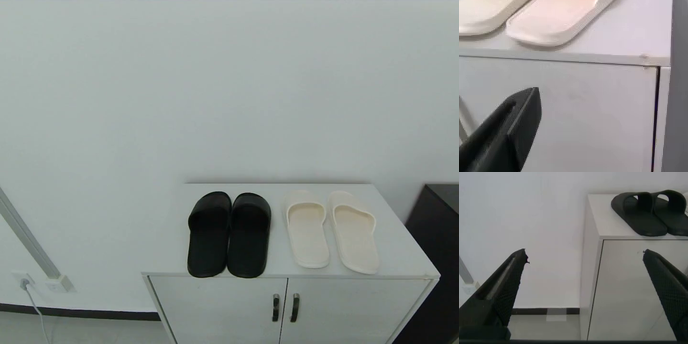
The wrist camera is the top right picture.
From where the picture was taken, the surface at 461,21 is about 38.5 cm away.
The surface at 582,82 is at a depth of 37.1 cm.
The surface at 568,86 lies at roughly 37.7 cm from the camera.
The depth of the surface at 601,49 is 35.3 cm.
The depth of the surface at 481,61 is 38.1 cm.
The estimated distance from the surface at 568,86 to the surface at 481,61 is 9.5 cm.
Looking through the camera, the surface at 567,29 is about 36.3 cm away.
